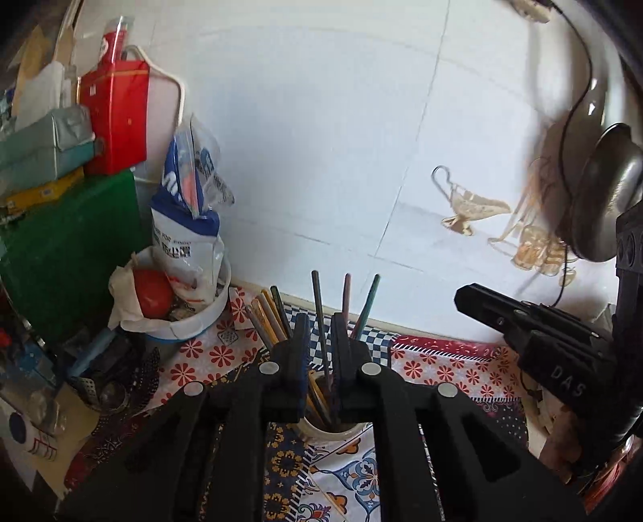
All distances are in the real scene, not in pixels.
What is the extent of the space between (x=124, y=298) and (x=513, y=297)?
62.5cm

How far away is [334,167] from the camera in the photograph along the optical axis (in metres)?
0.31

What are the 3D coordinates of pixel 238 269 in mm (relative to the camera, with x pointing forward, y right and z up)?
(440, -154, -19)

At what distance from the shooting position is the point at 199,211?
0.722 ft

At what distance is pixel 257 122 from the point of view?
28.7 cm

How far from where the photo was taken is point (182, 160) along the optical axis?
8.63 inches

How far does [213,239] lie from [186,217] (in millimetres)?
44

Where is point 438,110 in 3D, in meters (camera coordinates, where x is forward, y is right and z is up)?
(0.232, 0.139, 0.177)

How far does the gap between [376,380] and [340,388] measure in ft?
0.04

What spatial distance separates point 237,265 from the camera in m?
0.44

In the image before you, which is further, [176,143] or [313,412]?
[313,412]

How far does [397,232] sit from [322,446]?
32.7 centimetres

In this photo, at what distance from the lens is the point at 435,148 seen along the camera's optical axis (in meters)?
0.26

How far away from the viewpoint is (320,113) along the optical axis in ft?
0.88

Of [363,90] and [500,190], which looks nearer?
[363,90]

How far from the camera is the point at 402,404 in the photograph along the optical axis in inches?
2.41
